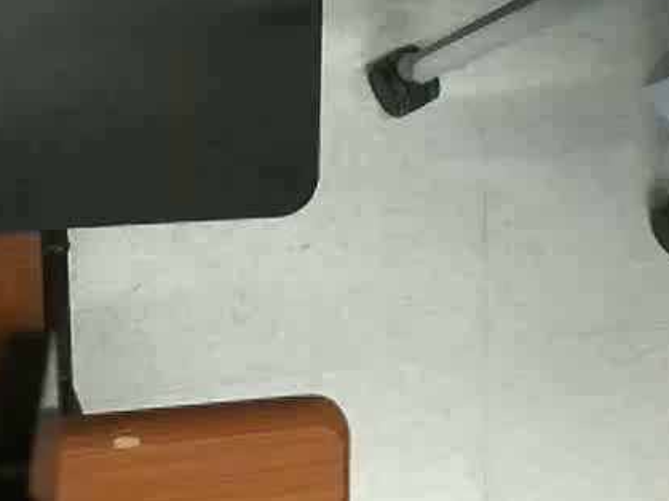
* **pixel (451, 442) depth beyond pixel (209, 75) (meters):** 0.88
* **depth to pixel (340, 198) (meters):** 1.21
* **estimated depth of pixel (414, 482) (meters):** 1.31
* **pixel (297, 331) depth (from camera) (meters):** 1.22
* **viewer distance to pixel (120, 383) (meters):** 1.17
